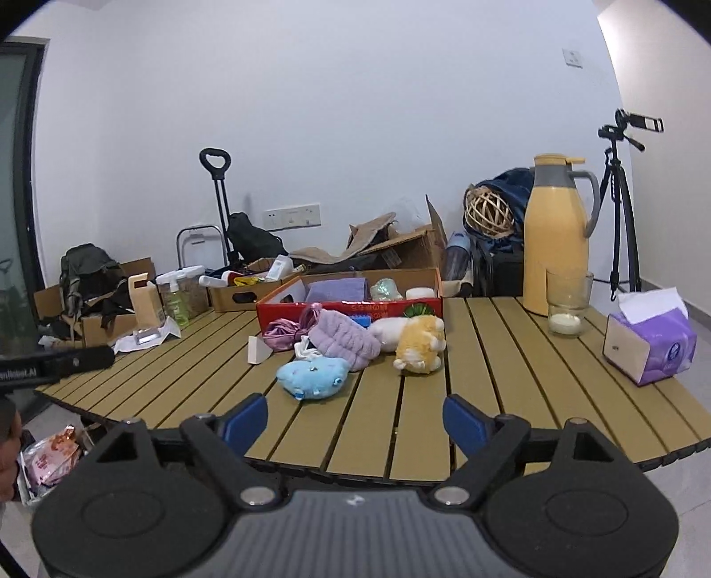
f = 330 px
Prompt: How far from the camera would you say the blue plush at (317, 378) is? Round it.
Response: 38 cm.

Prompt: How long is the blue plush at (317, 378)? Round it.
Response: 8 cm.

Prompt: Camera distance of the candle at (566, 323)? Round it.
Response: 45 cm.

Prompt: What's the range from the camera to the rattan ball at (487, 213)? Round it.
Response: 100 cm.

